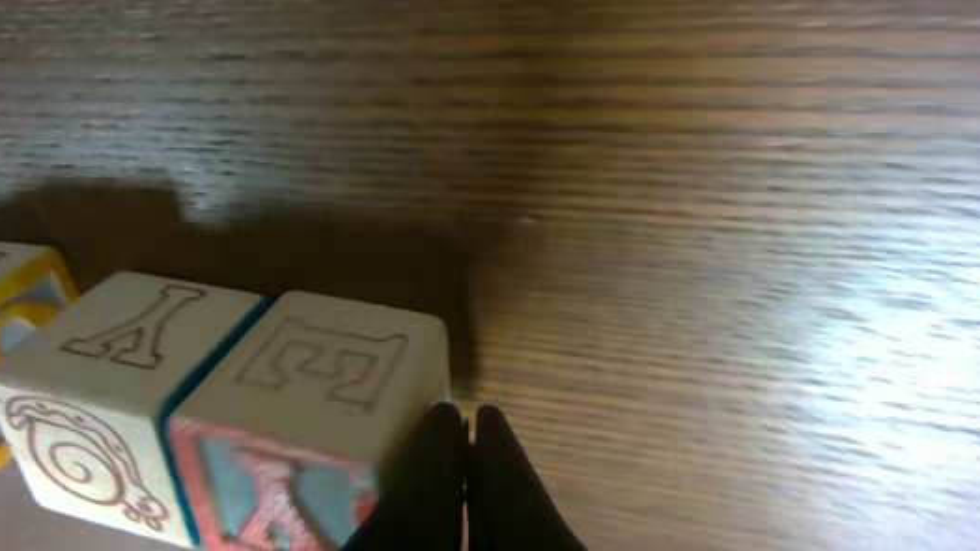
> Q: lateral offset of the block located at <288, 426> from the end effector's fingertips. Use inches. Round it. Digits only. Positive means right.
-1
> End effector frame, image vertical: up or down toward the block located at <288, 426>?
up
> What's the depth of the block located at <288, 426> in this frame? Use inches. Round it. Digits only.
3
